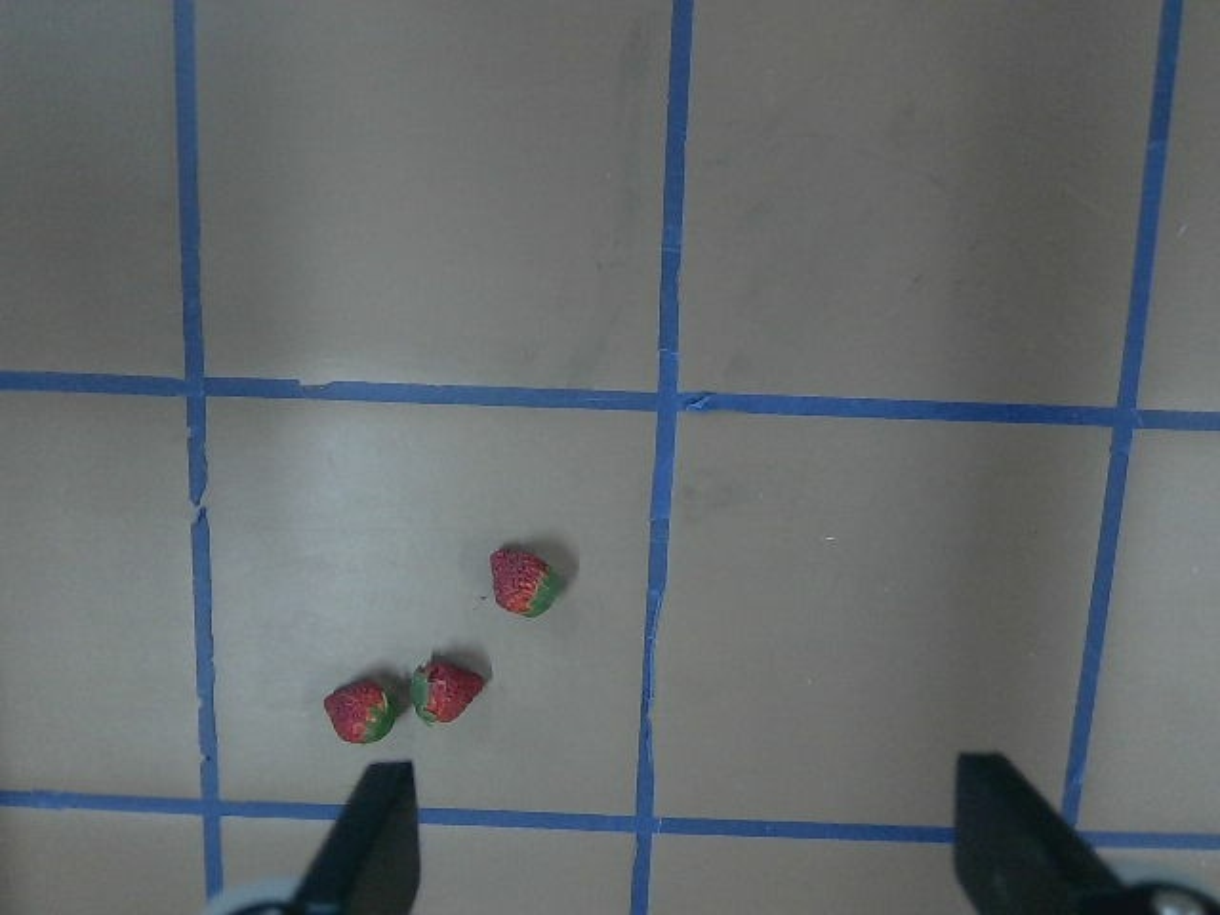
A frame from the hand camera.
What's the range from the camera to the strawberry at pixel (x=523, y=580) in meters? approx. 0.444m
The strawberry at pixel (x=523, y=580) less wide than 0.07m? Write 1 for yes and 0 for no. 1
